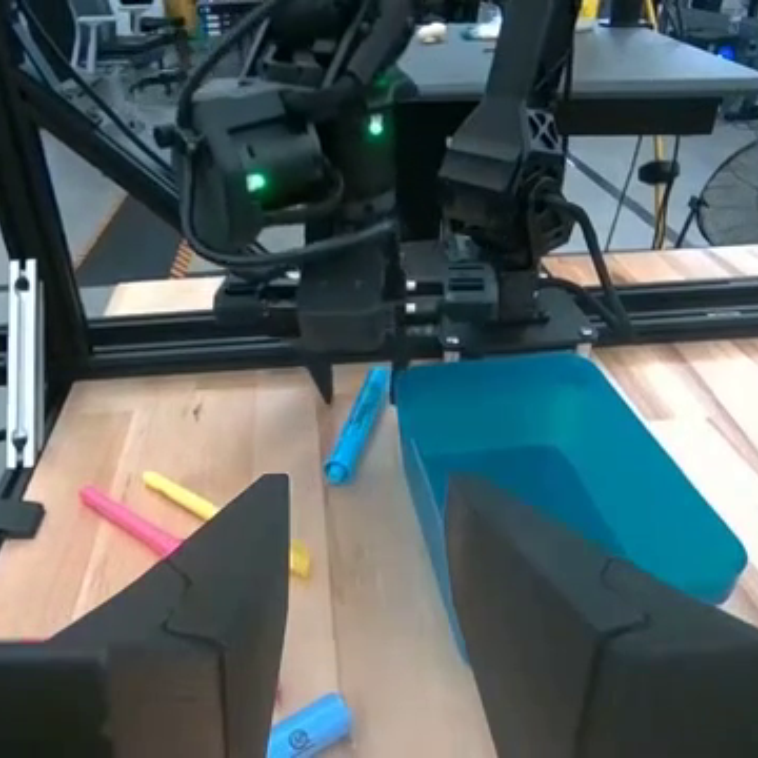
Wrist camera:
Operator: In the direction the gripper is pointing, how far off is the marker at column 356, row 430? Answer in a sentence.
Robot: Counting only the direction the gripper points, the marker at column 356, row 430 is ahead of the jaw tips by 32.8 centimetres.
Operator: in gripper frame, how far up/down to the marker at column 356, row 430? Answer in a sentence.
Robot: In the gripper's frame, the vertical correction needed to align with the marker at column 356, row 430 is 13.7 centimetres down.
